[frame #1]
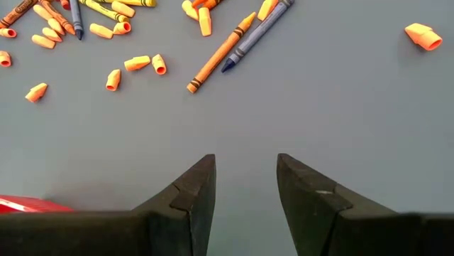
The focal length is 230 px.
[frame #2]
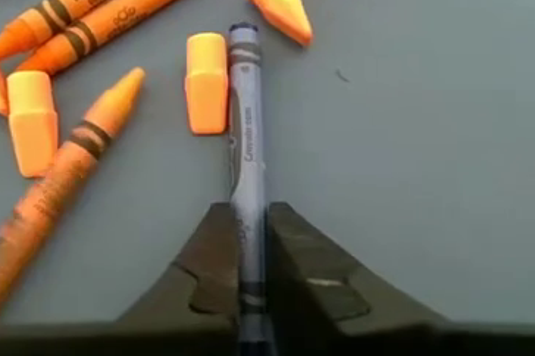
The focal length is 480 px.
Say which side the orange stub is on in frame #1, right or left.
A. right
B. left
A. right
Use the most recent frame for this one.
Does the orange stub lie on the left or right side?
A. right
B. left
B. left
